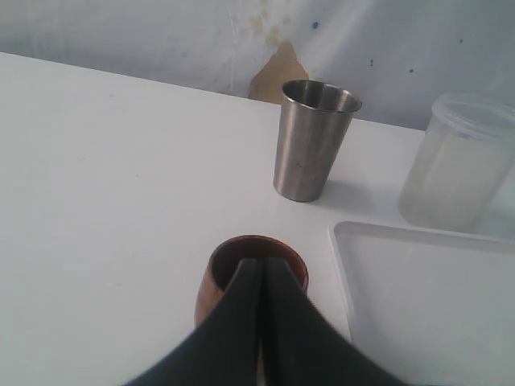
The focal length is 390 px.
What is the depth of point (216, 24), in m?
0.735
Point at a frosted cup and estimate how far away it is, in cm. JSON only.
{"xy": [463, 161], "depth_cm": 41.4}
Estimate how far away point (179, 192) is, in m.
0.452
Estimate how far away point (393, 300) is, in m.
0.360
